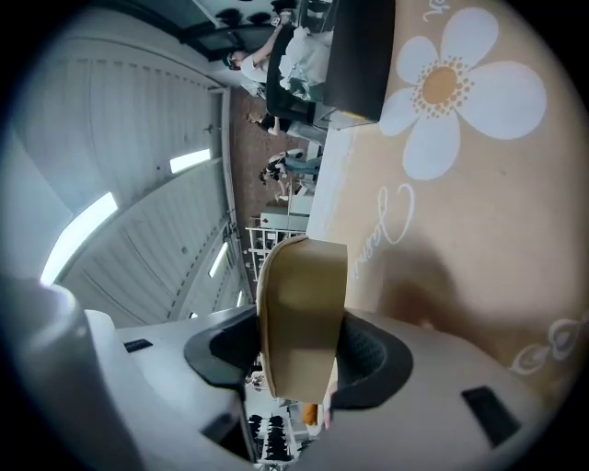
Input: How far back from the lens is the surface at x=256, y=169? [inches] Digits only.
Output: 190.0
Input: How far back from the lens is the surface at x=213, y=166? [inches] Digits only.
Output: 158.0
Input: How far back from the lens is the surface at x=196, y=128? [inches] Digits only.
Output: 104.4
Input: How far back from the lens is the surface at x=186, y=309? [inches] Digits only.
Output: 111.6
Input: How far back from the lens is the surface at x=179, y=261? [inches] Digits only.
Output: 114.1
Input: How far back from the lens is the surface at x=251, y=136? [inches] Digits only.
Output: 161.1
